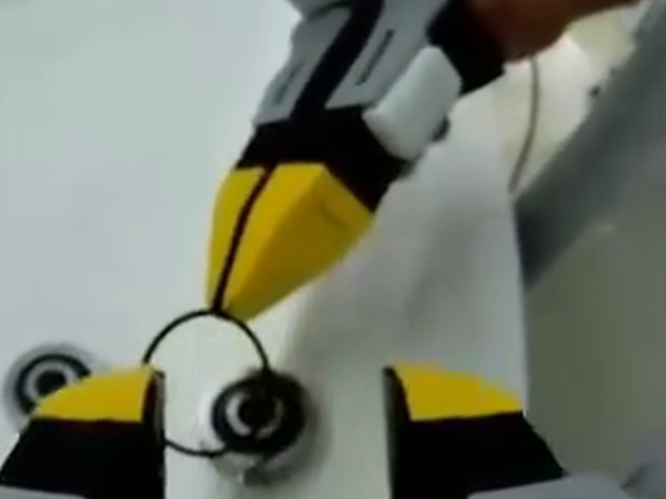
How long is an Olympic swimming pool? 50 metres
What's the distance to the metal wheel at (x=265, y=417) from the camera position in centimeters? 16.9 centimeters.
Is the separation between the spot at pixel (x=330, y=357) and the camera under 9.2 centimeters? No.
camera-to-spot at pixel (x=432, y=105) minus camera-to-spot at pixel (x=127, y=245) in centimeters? -9.5 centimeters.
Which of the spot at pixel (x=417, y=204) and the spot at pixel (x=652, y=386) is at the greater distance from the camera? The spot at pixel (x=652, y=386).
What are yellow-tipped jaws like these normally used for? Gripping and holding objects
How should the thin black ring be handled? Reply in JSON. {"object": "thin black ring", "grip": "pinch lightly at the edge", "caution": "avoid sharp bends or hard pulling"}
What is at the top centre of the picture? It is a grey and black gripper with yellow tips.
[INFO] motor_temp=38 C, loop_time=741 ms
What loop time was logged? 741 ms
